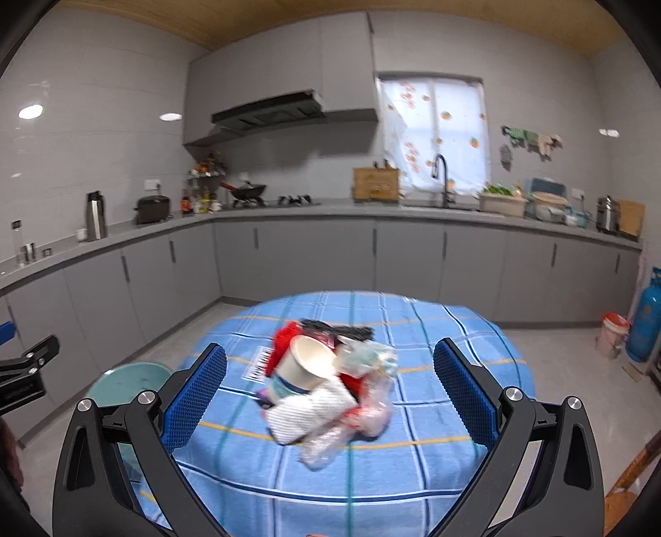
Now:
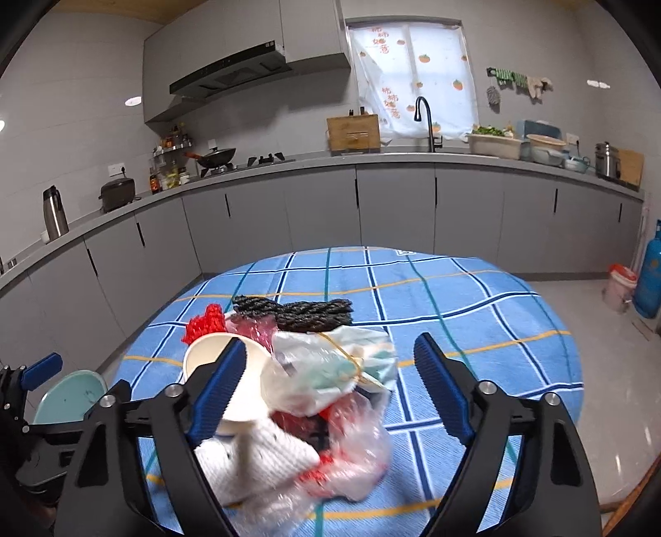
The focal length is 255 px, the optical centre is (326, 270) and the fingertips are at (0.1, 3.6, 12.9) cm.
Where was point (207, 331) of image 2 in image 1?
[291, 337]
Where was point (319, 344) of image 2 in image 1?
[361, 344]
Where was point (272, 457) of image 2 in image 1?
[335, 398]
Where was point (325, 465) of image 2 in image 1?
[358, 409]
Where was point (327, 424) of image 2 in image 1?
[359, 390]
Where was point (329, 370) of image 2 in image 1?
[366, 356]
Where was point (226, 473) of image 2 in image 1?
[305, 411]
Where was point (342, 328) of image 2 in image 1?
[369, 342]
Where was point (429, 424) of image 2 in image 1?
[415, 404]
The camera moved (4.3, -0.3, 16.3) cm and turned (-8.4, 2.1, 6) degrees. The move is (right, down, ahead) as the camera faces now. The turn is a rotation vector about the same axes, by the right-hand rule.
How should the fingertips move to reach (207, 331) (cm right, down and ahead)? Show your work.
Match in image 1: (291, 337)
Lens distortion: too large to triangulate
Estimated depth ≈ 18.9 cm
Right of the camera ≈ -9.8 cm
Down from the camera ≈ 5.1 cm
Offset = (right, down, depth) - fingertips = (-9.8, 5.1, 18.9) - (0.1, 3.6, 12.9) = (-9.9, 1.5, 6.0) cm
Between the fingers? no
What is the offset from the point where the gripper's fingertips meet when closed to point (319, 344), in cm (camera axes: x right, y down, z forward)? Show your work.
Match in image 1: (361, 344)
Lens distortion: too large to triangulate
Estimated depth ≈ 14.9 cm
Right of the camera ≈ -0.4 cm
Down from the camera ≈ 4.5 cm
Offset = (right, down, depth) - fingertips = (-0.4, 4.5, 14.9) - (0.1, 3.6, 12.9) = (-0.5, 0.9, 2.0) cm
Between the fingers? no
